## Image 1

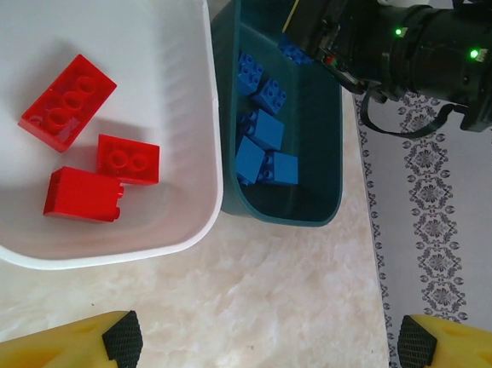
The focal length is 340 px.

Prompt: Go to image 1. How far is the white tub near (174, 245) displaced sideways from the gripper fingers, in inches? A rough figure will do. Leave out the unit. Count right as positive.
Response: -3

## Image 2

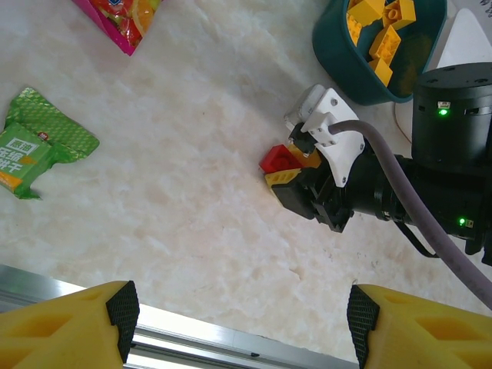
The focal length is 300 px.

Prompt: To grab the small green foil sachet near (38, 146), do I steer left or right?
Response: left

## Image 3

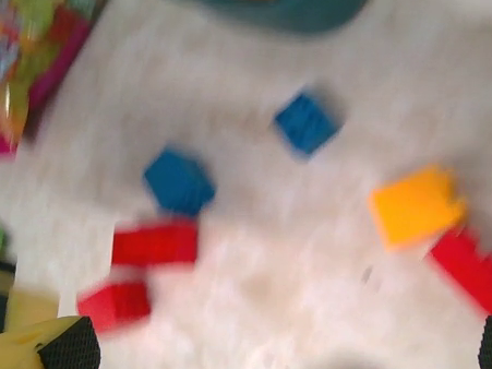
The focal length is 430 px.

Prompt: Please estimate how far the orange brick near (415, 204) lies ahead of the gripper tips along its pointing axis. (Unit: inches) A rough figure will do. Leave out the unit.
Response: 5

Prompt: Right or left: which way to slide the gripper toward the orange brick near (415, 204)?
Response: right

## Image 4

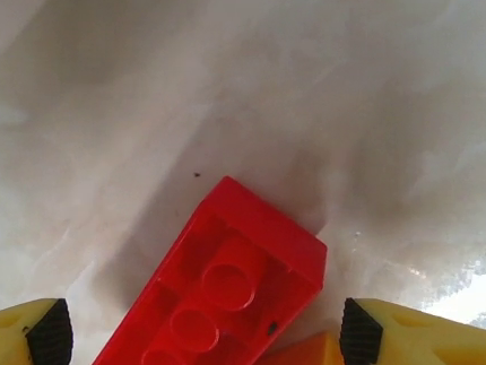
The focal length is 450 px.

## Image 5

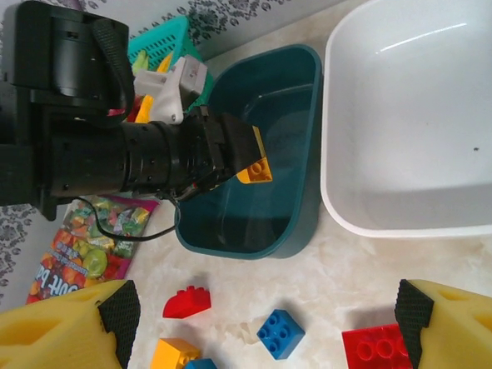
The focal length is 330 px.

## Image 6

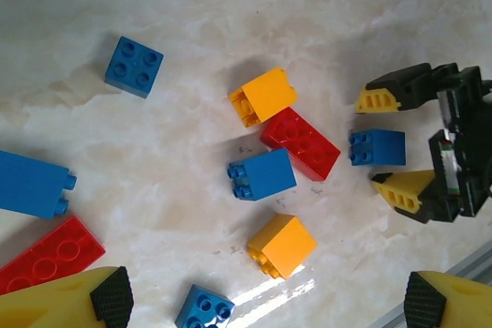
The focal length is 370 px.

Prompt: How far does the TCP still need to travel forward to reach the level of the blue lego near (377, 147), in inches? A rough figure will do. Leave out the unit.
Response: 9

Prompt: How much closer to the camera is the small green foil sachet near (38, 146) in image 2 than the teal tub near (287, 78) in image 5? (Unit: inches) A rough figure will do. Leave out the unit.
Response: 7

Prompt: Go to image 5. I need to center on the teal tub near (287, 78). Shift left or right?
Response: right

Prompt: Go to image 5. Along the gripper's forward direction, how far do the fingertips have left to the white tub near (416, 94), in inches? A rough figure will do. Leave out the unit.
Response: 11

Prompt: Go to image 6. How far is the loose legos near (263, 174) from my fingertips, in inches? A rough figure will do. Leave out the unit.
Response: 7

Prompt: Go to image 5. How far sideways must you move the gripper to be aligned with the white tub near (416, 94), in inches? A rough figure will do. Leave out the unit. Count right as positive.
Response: 6

